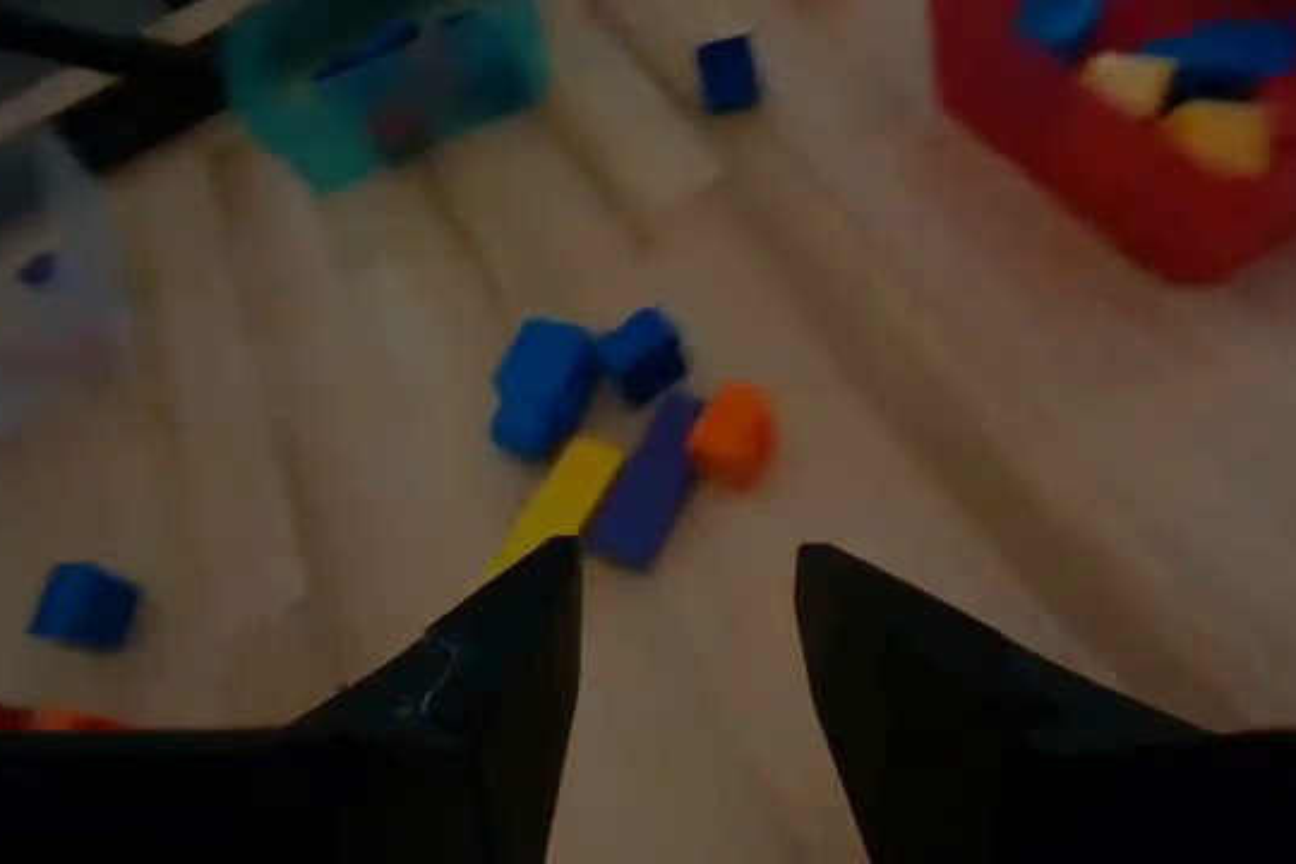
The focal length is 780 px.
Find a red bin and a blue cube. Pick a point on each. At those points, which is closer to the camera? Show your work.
Red bin: pixel (1196, 219), depth ≈ 27.9 cm
Blue cube: pixel (85, 610), depth ≈ 33.5 cm
Comparison: 27.9 < 33.5
Answer: red bin
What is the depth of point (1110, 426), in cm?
29.1
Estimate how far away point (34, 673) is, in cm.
35.8
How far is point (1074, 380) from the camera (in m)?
0.30
